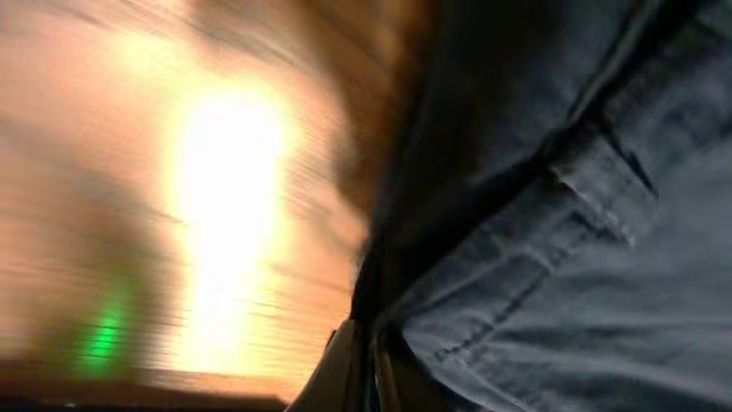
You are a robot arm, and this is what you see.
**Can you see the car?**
No

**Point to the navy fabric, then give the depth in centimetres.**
572,230, 13.9 cm

